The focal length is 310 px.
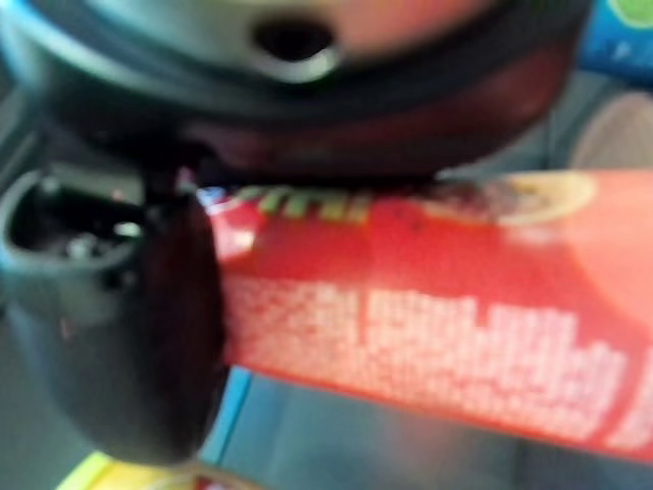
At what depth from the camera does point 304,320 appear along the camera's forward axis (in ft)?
0.240

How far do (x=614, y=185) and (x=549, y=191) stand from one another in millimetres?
14

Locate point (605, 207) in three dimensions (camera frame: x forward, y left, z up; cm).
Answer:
(6.4, -5.9, 1.0)

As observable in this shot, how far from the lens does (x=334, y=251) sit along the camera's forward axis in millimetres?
70

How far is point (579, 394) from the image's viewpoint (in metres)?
0.064

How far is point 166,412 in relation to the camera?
2.73 inches

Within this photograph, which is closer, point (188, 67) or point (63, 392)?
point (188, 67)

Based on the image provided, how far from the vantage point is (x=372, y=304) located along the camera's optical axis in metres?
0.069

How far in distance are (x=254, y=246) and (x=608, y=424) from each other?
0.086 metres

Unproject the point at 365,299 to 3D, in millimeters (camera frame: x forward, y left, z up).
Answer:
(70, -9, -10)

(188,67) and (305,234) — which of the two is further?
(305,234)

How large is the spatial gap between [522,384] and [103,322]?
0.084 m

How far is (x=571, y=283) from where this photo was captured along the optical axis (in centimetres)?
6.2

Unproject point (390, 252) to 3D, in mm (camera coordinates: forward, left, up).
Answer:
(68, -14, 1)

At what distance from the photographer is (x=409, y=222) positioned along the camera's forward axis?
69 mm

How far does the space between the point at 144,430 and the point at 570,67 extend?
0.353 ft

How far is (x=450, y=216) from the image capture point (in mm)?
68

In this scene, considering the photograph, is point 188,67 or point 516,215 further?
point 516,215

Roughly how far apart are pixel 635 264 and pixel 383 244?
0.163 ft

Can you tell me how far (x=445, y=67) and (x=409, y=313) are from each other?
46 millimetres

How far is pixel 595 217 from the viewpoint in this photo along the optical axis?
6.4 cm
